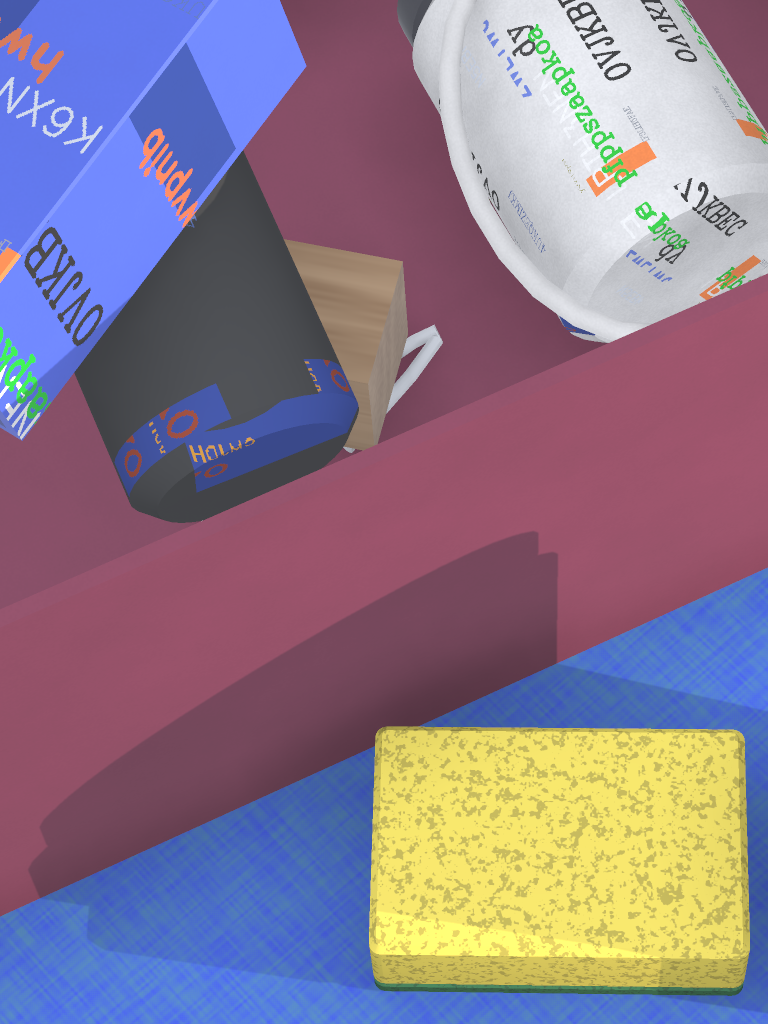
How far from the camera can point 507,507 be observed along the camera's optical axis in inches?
31.86

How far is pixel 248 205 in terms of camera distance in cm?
86.3

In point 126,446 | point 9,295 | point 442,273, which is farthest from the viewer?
point 442,273

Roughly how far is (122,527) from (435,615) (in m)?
0.133

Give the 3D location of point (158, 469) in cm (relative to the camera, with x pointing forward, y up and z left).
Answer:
(84.0, 1.2, 6.1)

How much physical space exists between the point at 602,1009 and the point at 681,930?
0.138ft

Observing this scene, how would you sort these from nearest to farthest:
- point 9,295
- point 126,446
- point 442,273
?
point 9,295 < point 126,446 < point 442,273

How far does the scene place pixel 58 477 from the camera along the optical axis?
3.105ft

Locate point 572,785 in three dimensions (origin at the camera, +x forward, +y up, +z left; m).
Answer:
(0.859, -0.076, -0.053)

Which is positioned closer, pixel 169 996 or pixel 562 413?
pixel 562 413

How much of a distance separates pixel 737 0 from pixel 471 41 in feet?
0.430

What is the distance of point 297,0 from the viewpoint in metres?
1.024

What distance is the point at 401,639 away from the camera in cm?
84.9

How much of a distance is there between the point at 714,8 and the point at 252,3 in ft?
0.837

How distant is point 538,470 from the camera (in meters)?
0.799

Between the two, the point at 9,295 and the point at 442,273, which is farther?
the point at 442,273

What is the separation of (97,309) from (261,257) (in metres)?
0.059

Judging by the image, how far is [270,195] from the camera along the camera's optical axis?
3.247 feet

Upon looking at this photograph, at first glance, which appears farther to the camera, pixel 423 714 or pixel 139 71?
pixel 423 714

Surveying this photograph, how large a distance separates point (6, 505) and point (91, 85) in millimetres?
193

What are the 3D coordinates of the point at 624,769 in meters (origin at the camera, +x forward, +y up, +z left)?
(0.860, -0.072, -0.067)

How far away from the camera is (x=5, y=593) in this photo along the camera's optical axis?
929 mm

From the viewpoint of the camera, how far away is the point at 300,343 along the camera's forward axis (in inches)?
33.38
